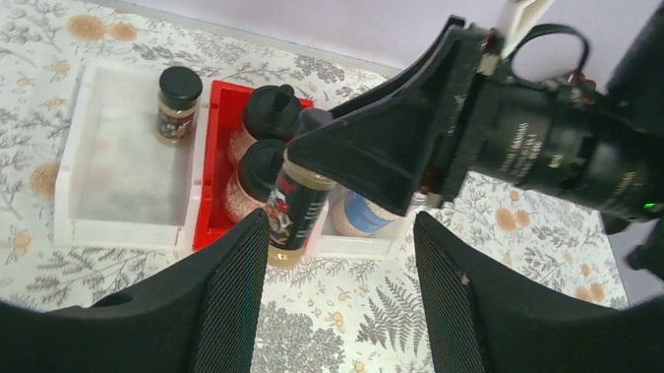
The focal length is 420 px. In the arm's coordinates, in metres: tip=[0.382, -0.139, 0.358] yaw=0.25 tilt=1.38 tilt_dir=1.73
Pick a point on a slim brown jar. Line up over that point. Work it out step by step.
Slim brown jar: at (292, 210)
Going straight down, the gripper lands at: (202, 329)
Offset right in the picture ≈ 0.016 m
Offset up in the picture ≈ 0.049 m
Picture right, in the arm's axes = (cos(yaw), sin(yaw)) = (cos(0.25), sin(0.25)) = (0.969, 0.247)
Picture up, in the arm's axes = (-sin(yaw), cos(yaw)) = (-0.247, 0.969)
Move = offset right · picture right + offset up · picture up = 0.016 · (0.969, 0.247) + 0.049 · (-0.247, 0.969) = (0.003, 0.051) m
Goal = tip + move = (0.382, -0.139) + (0.003, 0.051) = (0.385, -0.088) m
Length of the move = √(0.003² + 0.051²) = 0.051 m
Lined up already (within 0.02 m)? 0.051 ≥ 0.02, so no
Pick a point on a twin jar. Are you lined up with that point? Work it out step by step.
Twin jar: at (177, 101)
Going straight down, the gripper lands at: (202, 329)
Offset right in the picture ≈ -0.070 m
Offset up in the picture ≈ 0.199 m
Picture right, in the arm's axes = (cos(yaw), sin(yaw)) = (cos(0.25), sin(0.25)) = (0.969, 0.247)
Picture up, in the arm's axes = (-sin(yaw), cos(yaw)) = (-0.247, 0.969)
Move = offset right · picture right + offset up · picture up = -0.070 · (0.969, 0.247) + 0.199 · (-0.247, 0.969) = (-0.117, 0.176) m
Goal = tip + move = (0.382, -0.139) + (-0.117, 0.176) = (0.265, 0.037) m
Length of the move = √((-0.117)² + 0.176²) = 0.211 m
Lined up (within 0.02 m)? 0.211 ≥ 0.02, so no
